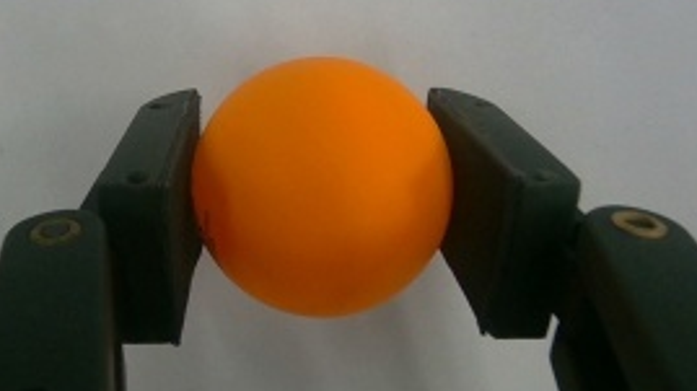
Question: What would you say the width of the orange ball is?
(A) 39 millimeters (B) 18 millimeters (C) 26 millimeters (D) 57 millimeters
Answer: (A) 39 millimeters

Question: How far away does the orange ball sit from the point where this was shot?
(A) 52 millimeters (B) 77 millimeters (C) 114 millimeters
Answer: (B) 77 millimeters

